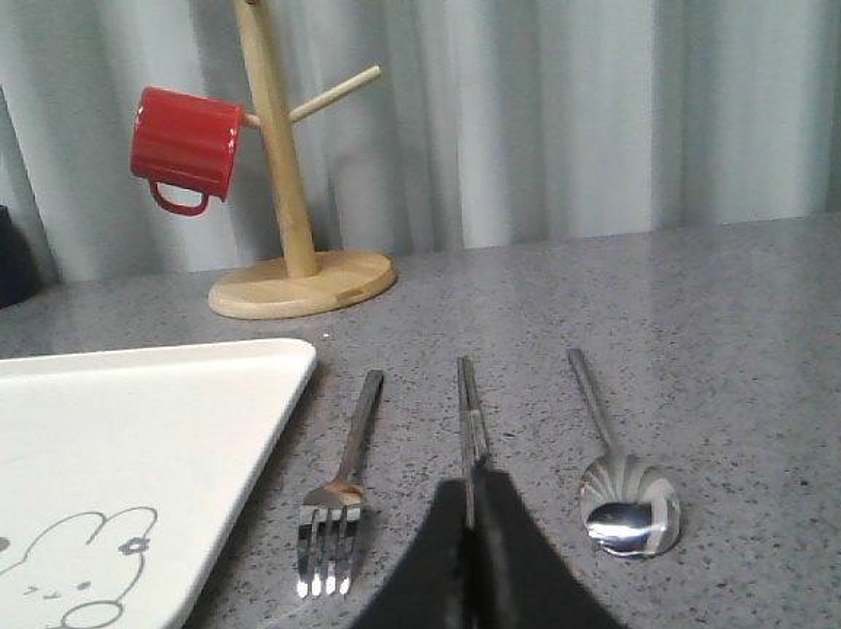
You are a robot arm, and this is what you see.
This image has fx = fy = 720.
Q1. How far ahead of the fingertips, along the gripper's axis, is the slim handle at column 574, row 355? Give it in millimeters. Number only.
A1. 287

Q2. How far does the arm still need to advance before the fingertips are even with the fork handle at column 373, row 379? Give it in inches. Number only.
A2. 10.9

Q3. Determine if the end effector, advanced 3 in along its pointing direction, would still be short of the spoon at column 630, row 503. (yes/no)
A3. Yes

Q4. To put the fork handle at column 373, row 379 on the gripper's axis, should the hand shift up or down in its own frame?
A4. down

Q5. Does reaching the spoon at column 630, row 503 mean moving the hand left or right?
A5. right

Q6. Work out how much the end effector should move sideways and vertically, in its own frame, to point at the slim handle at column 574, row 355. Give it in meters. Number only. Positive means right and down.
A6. +0.060, +0.088

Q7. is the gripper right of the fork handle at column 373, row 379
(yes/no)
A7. Yes

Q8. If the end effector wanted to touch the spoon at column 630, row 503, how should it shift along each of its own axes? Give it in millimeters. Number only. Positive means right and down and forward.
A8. +59, +83, +132

